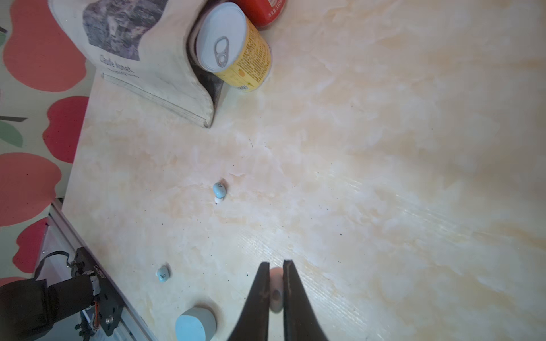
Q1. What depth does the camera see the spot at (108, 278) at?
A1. 15.7 inches

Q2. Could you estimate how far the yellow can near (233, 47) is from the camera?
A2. 8.5 inches

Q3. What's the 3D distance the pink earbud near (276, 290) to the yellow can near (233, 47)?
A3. 8.9 inches

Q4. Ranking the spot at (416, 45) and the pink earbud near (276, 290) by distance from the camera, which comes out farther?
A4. the spot at (416, 45)

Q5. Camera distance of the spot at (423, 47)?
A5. 7.5 inches

